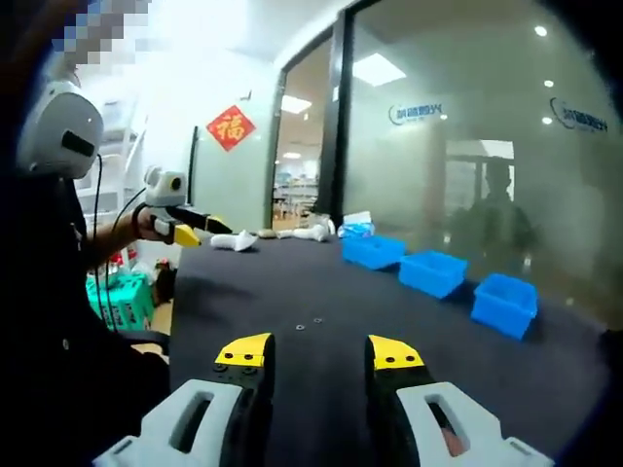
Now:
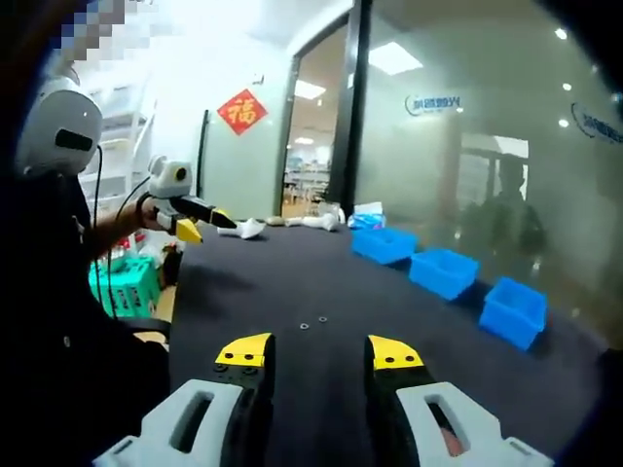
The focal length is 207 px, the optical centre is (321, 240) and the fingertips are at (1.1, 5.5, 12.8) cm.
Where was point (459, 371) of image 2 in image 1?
[456, 364]
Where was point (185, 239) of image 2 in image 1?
[183, 244]
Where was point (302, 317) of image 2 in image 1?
[298, 320]
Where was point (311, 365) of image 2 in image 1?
[310, 365]
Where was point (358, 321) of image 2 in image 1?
[353, 321]
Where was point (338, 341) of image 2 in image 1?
[336, 341]
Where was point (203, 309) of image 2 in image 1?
[201, 317]
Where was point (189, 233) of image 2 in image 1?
[187, 237]
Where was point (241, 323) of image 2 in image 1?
[239, 330]
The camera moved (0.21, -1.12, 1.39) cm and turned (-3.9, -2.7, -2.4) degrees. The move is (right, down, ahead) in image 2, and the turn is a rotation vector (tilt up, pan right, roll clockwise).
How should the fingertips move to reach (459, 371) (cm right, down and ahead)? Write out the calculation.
In image 1: (456, 364)
Lens distortion: too large to triangulate
Depth by eye ≈ 15.9 cm
Right of the camera ≈ 15.7 cm
Down from the camera ≈ 14.9 cm
Offset = (right, down, depth) − fingertips = (15.7, 14.9, 15.9) − (1.1, 5.5, 12.8) = (14.6, 9.4, 3.1) cm
Would the fingertips close on that exact spot? no
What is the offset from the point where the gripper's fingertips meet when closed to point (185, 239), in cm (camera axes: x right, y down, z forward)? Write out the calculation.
In image 1: (183, 244)
Lens distortion: too large to triangulate
Depth by eye ≈ 24.9 cm
Right of the camera ≈ -19.4 cm
Down from the camera ≈ -0.1 cm
Offset = (right, down, depth) − fingertips = (-19.4, -0.1, 24.9) − (1.1, 5.5, 12.8) = (-20.5, -5.6, 12.1) cm
Would the fingertips close on that exact spot? no
